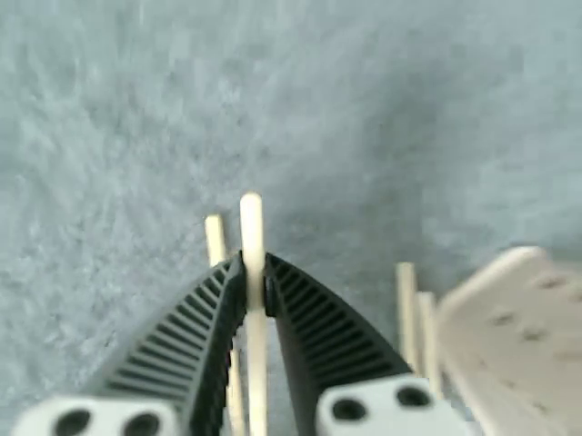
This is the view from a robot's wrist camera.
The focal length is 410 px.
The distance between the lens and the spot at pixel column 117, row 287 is 16.2cm.
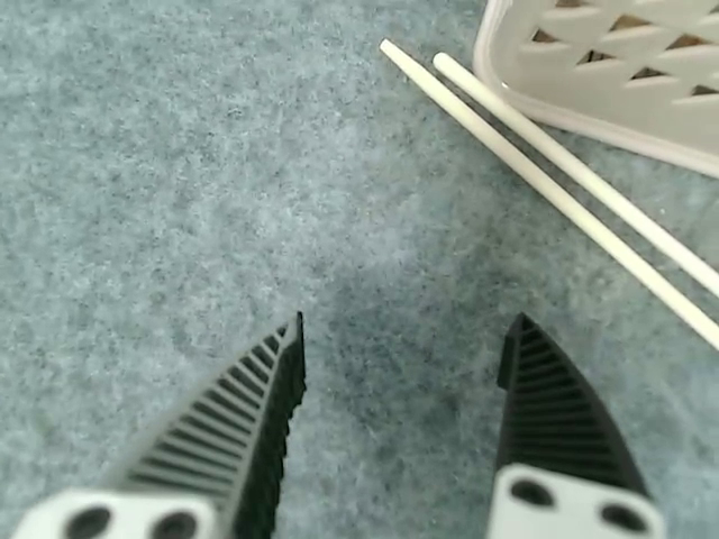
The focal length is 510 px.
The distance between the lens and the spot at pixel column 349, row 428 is 15.4cm.
